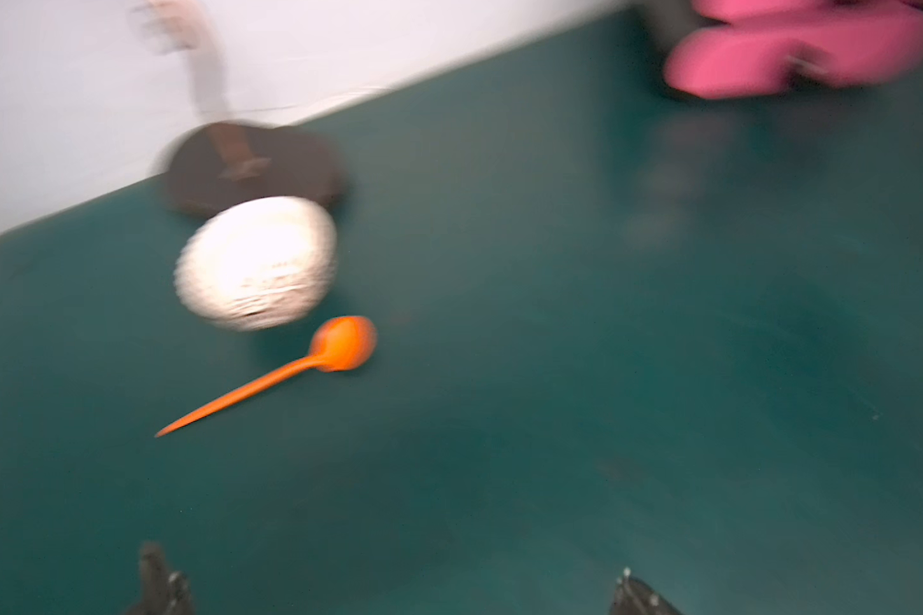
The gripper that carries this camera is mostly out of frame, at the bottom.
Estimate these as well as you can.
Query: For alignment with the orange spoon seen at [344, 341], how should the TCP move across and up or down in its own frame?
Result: left by 0.045 m; down by 0.047 m
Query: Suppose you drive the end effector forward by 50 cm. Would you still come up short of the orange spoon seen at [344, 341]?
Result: no
